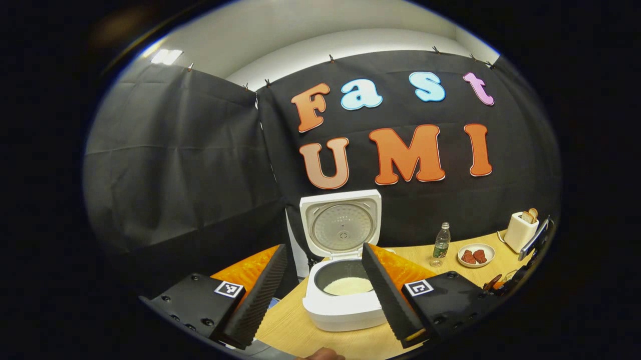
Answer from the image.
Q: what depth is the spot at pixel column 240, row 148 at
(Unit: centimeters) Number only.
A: 84.2
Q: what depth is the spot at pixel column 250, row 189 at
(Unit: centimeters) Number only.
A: 83.1
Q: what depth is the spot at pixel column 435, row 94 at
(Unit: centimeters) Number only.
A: 53.3
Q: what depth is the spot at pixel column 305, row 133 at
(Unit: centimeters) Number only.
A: 94.4
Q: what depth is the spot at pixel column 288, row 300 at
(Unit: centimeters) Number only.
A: 39.9
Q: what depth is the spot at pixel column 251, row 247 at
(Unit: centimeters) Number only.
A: 72.4
